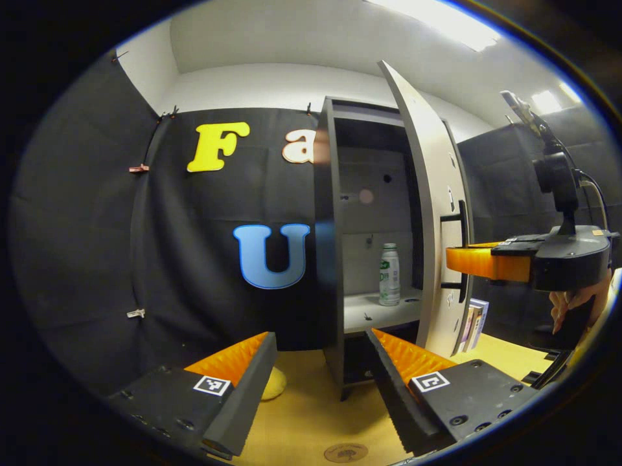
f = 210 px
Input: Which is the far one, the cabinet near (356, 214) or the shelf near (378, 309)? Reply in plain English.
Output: I think the cabinet.
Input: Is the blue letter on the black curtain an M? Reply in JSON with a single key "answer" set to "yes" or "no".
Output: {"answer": "no"}
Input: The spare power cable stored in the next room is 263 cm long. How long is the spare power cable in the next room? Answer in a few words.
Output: 263 cm
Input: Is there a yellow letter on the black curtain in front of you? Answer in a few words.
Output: Yes, there is.
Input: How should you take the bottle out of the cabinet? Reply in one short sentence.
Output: Grip it gently around the middle and keep it upright, clear of the cabinet's sides and door.
